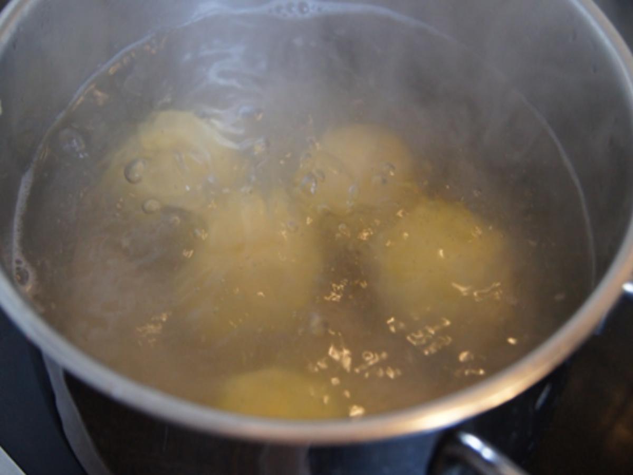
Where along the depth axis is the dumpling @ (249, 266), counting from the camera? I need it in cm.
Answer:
35.3
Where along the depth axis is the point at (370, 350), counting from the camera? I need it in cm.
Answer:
33.5
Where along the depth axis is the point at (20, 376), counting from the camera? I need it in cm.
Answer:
36.6
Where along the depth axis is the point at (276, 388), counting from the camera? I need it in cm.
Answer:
31.7
